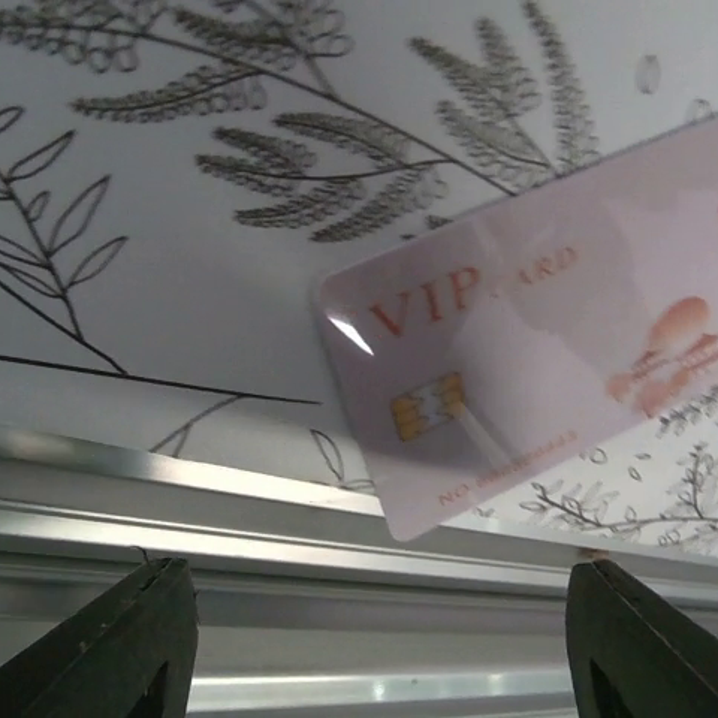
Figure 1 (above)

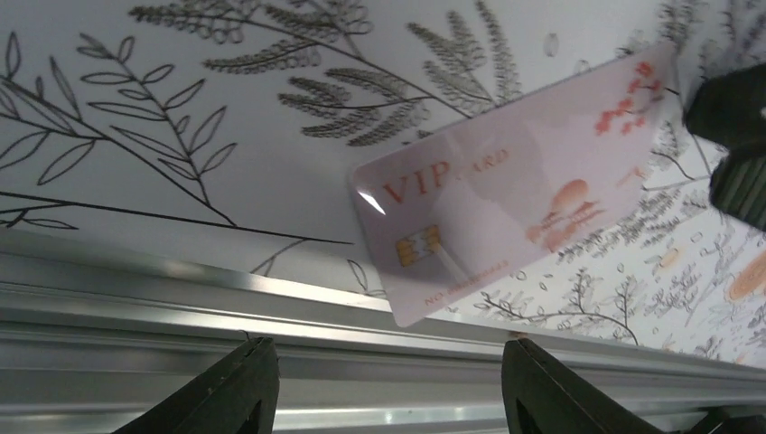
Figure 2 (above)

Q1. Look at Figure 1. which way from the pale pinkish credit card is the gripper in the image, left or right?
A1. left

